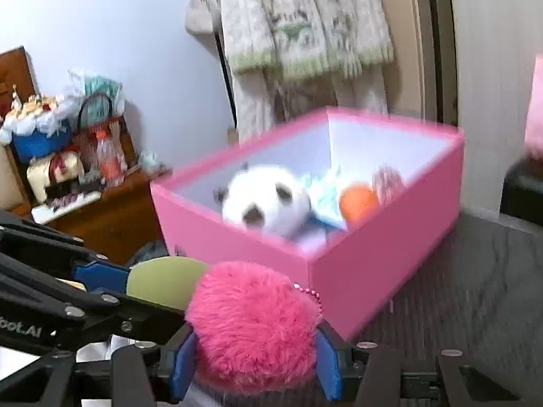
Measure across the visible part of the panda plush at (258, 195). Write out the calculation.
Physical span ≈ 8.2 cm
Opposite edges: (226, 187), (310, 210)
Apparent span = √((310 − 226)² + (210 − 187)²) = 87 px
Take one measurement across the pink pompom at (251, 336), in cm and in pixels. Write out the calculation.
Physical span ≈ 5.0 cm
Opposite edges: (243, 395), (261, 265)
Apparent span = √((261 − 243)² + (395 − 265)²) = 131 px
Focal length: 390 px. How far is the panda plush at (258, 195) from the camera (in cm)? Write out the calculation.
Depth = focal length × physical span / apparent span = 390 × 8.2 / 87 = 36.8 cm
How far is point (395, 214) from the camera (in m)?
0.293
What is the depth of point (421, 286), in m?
0.348
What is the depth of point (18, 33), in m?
1.029
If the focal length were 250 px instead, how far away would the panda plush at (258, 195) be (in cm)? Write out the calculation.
Depth = focal length × physical span / apparent span = 250 × 8.2 / 87 = 23.6 cm
